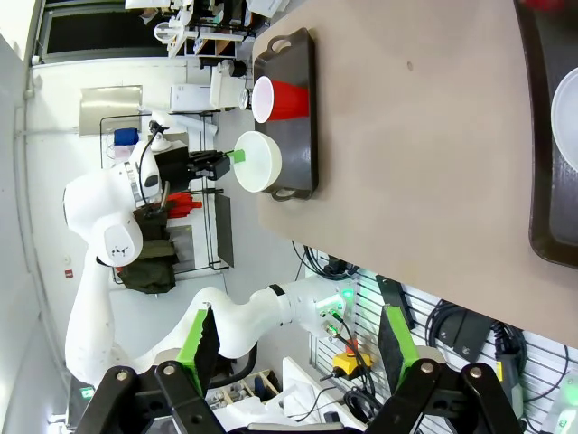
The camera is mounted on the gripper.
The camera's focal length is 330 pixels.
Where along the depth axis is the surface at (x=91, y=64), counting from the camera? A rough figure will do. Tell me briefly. About 3.23 m.
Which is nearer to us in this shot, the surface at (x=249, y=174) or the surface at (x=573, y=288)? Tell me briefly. Closer: the surface at (x=573, y=288)
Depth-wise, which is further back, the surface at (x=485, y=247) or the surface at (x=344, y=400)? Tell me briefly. The surface at (x=344, y=400) is farther.
